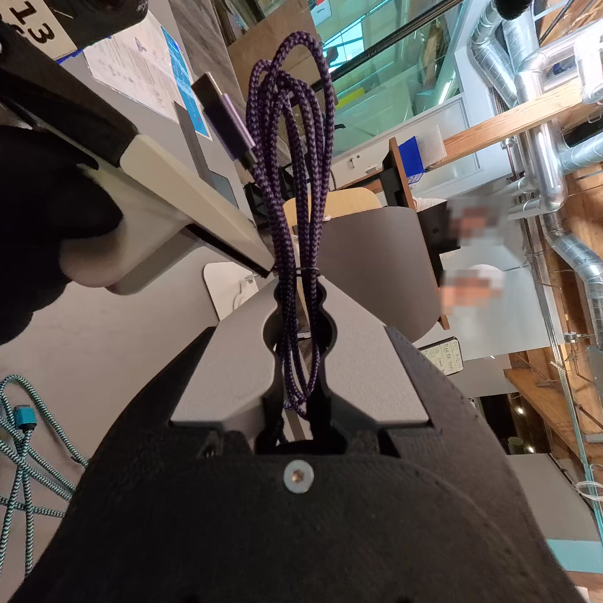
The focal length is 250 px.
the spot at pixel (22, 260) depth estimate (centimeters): 9.5
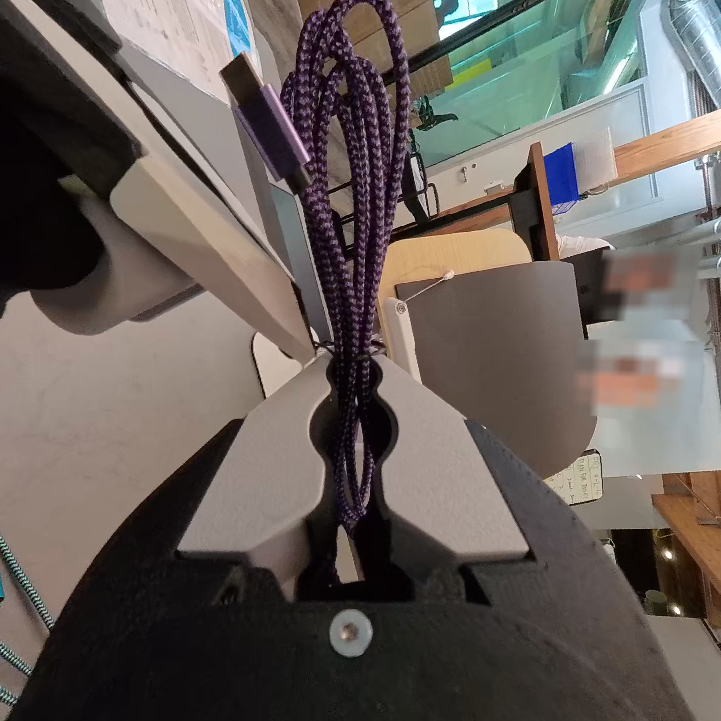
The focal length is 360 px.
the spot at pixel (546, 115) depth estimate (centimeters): 409.1
